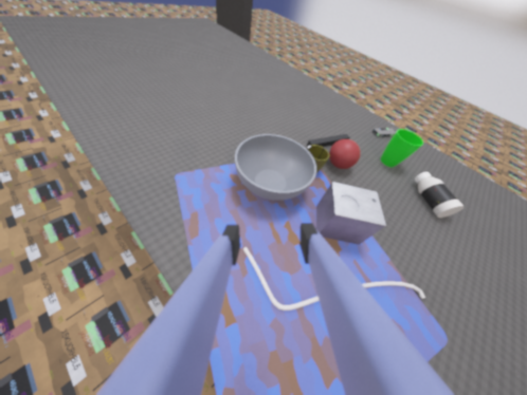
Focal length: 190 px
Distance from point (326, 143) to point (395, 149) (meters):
0.16
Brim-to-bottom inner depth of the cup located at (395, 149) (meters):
0.08
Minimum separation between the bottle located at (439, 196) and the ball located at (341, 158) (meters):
0.15
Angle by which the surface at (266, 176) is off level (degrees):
0
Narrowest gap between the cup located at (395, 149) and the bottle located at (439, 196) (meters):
0.05
